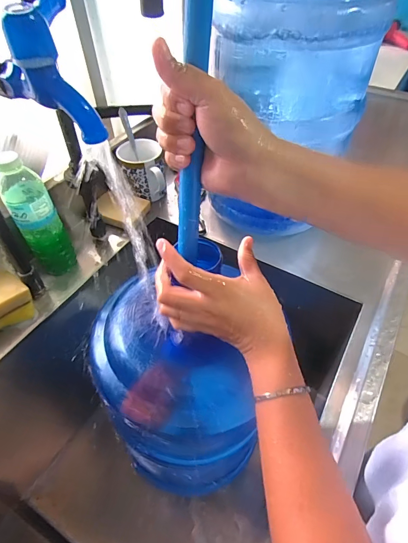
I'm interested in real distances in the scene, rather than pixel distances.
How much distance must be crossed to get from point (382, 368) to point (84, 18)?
2.557ft

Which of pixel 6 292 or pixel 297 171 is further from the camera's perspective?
pixel 6 292

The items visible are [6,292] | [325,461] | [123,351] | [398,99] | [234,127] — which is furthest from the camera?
[398,99]

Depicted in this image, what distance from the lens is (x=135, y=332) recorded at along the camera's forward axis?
399mm

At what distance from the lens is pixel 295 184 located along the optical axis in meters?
0.278

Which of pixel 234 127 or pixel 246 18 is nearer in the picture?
pixel 234 127

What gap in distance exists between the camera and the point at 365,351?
501mm

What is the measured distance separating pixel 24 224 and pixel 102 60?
0.424 meters

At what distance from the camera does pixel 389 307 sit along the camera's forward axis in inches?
21.27

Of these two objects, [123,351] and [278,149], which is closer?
[278,149]

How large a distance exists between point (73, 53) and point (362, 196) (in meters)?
0.642

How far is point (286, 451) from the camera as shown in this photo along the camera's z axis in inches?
11.26

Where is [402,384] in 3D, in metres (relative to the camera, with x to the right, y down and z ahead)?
(0.797, 0.454, 1.344)

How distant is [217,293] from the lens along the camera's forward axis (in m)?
0.319

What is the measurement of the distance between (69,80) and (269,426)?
73.5 centimetres

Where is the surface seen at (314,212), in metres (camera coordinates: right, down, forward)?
(0.095, -0.051, 0.294)

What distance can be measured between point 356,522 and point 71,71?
2.699 feet

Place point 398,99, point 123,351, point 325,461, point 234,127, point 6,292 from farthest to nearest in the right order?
1. point 398,99
2. point 6,292
3. point 123,351
4. point 325,461
5. point 234,127

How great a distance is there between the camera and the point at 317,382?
2.583 feet

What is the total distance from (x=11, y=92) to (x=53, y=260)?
0.367m

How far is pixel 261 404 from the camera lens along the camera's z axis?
12.36 inches

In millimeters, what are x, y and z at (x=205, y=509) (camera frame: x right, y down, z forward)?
(3, 469, 666)

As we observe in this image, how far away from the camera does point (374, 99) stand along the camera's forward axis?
1.056 meters
